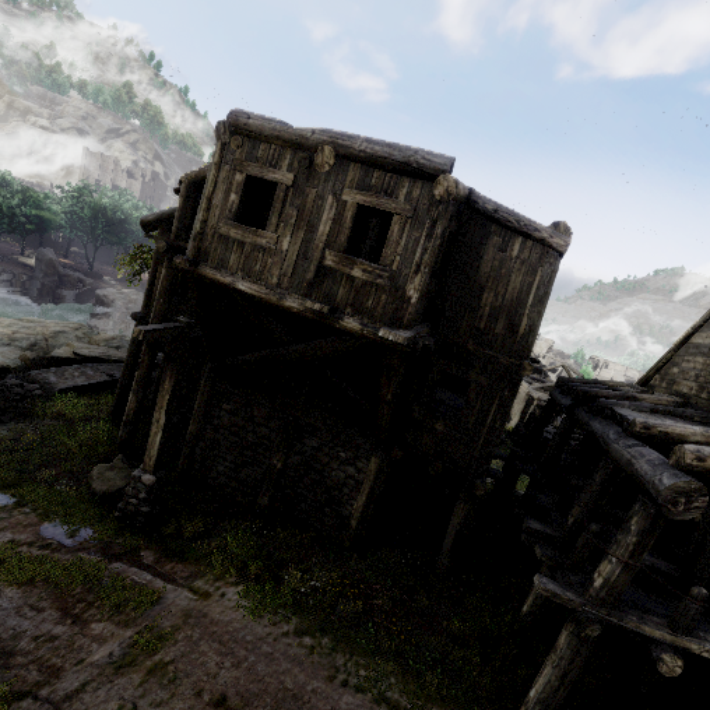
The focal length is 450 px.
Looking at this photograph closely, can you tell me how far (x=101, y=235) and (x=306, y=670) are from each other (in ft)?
222

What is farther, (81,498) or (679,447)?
(81,498)

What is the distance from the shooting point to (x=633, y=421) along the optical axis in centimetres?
891

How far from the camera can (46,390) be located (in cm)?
1862

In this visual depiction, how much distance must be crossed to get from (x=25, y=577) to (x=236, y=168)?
8212 mm

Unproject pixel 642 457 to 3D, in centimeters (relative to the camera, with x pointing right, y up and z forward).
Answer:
(465, -167, 737)

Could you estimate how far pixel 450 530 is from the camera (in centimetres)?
1049

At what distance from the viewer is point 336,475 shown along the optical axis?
35.6 ft

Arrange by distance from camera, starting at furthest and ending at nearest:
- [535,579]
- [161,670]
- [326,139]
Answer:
[326,139], [535,579], [161,670]

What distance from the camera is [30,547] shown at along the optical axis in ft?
26.2

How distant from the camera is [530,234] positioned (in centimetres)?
960

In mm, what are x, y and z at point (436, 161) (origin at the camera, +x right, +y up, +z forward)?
(1364, 3259, 7784)

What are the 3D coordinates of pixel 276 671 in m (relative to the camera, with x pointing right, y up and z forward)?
(-1.25, -4.97, 6.75)

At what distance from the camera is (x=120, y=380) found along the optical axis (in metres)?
15.6

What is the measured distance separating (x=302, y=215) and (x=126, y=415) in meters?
8.27

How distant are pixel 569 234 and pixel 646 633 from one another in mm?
7226

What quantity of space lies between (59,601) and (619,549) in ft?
29.2

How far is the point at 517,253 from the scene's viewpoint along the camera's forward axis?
383 inches

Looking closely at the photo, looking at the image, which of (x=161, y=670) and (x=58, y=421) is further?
(x=58, y=421)

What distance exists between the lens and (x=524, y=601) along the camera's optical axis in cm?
1038

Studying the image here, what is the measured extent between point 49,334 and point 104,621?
80.5ft

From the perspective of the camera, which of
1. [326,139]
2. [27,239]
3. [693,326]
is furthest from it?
[27,239]

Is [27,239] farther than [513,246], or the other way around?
[27,239]
